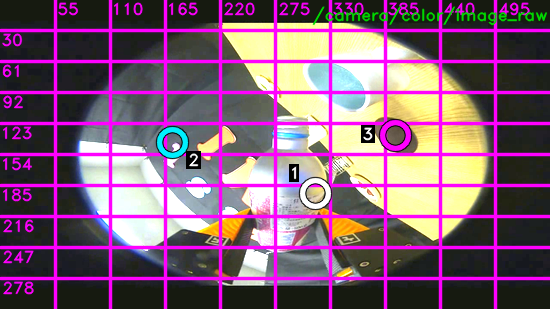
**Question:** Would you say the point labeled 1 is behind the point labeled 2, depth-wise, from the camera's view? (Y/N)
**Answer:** N

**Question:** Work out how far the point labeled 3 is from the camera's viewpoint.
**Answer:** 8in

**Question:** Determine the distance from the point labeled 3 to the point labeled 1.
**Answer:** 9in

